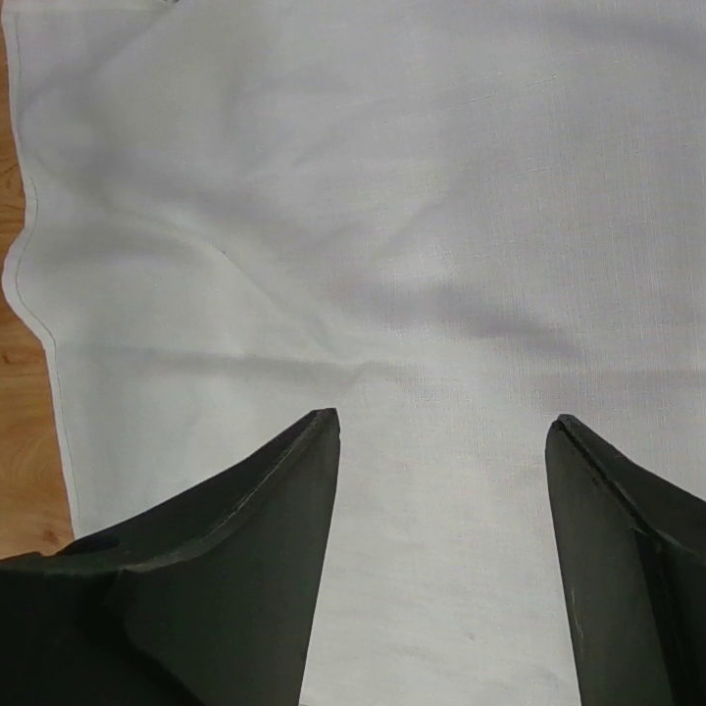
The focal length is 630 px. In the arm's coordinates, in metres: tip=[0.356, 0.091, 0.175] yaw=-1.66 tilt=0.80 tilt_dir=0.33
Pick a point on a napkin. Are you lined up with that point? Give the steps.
Napkin: pixel (457, 221)
Going straight down, the gripper lands at: (575, 333)
Error right in the image ≈ -0.058 m
Error up in the image ≈ 0.052 m
Image right, in the arm's axes = (cos(yaw), sin(yaw)) = (cos(-1.66), sin(-1.66)) = (-0.089, -0.996)
Image up, in the arm's axes = (-sin(yaw), cos(yaw)) = (0.996, -0.089)
Move = error right × image right + error up × image up = -0.058 × (-0.089, -0.996) + 0.052 × (0.996, -0.089) = (0.057, 0.053) m
Target = tip + move = (0.356, 0.091) + (0.057, 0.053) = (0.413, 0.144) m
Distance to move = √(0.057² + 0.053²) = 0.078 m
Lined up (within 0.02 m)? 0.078 ≥ 0.02, so no
